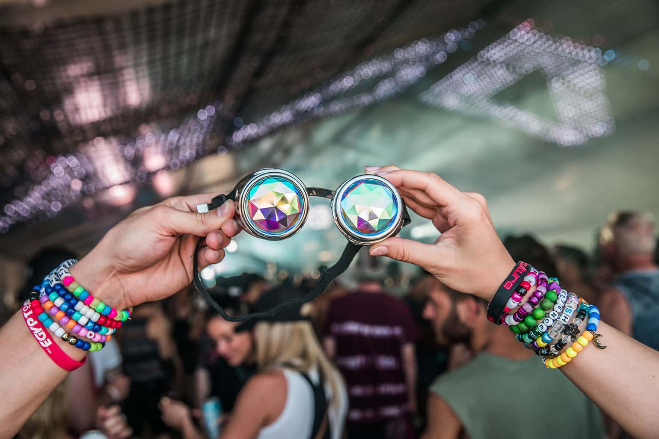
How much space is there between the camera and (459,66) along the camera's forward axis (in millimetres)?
5512

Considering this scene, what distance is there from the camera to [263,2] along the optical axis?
2469mm

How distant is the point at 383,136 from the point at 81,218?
3.99 metres

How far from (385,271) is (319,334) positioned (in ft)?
5.52

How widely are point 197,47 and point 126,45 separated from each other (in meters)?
0.44

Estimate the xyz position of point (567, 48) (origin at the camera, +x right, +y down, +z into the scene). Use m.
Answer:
(2.45, -1.77, 4.84)

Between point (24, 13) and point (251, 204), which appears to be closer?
point (251, 204)

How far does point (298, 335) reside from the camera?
87.7 inches

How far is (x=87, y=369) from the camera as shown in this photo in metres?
2.41

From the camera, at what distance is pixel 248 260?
711cm

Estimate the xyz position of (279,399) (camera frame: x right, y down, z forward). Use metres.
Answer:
(-0.20, 0.73, 1.91)

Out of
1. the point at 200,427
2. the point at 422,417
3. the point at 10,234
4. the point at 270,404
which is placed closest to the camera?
the point at 270,404

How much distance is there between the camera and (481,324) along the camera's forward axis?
2.06 meters

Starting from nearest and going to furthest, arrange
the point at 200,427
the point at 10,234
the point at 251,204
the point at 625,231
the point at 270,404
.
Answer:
the point at 251,204
the point at 270,404
the point at 200,427
the point at 625,231
the point at 10,234

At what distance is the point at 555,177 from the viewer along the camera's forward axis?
19.7ft

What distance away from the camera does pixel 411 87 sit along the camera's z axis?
6.09 meters

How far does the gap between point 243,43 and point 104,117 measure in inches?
48.6

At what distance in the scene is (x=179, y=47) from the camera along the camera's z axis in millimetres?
2732

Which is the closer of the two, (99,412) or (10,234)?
(99,412)

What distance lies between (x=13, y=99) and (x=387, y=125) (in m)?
4.42

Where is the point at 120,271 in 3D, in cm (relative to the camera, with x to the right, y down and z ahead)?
(-48, 12, 107)

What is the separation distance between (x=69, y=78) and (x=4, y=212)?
273 centimetres

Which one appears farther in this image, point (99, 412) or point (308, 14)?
point (308, 14)
